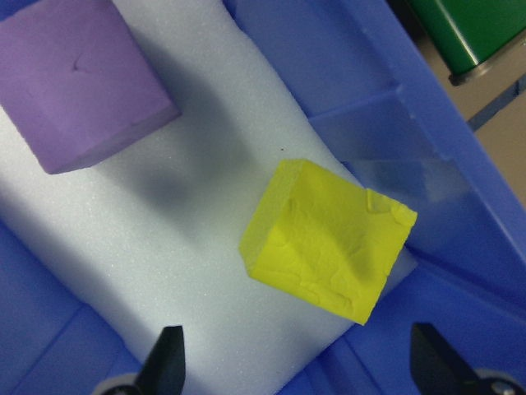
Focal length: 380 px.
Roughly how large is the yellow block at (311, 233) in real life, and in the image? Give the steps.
Real span ≈ 7.9 cm
Edge pixels: (256, 208), (391, 270)
Span in the image = √((391 − 256)² + (270 − 208)²) = 149 px
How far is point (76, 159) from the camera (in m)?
0.15
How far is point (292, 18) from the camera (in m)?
0.15
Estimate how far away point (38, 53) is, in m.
0.15
